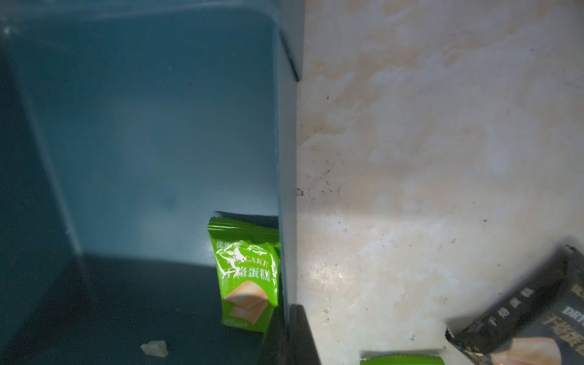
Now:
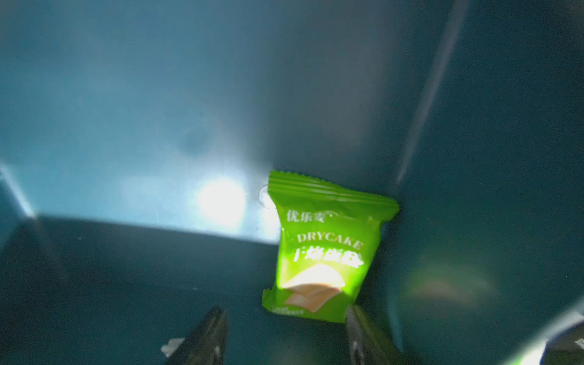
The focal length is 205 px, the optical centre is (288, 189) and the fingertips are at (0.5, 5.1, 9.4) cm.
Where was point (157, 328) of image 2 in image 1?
[144, 336]
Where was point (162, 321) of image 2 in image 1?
[148, 332]
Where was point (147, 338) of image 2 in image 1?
[136, 341]
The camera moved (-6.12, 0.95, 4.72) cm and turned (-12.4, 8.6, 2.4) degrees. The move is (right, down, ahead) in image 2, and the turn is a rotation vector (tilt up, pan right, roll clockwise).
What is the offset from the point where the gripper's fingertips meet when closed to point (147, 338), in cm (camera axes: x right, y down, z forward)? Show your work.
In image 1: (136, 341)
Lens distortion: small, but non-square pixels can throw off triangulation
Depth by eye ≈ 11.1 cm
Right of the camera ≈ -7.7 cm
Down from the camera ≈ 7.6 cm
Offset = (right, down, depth) - fingertips = (-7.7, 7.6, 11.1) - (0.5, 5.1, 9.4) = (-8.2, 2.5, 1.7) cm
Would the fingertips close on that exact spot? no
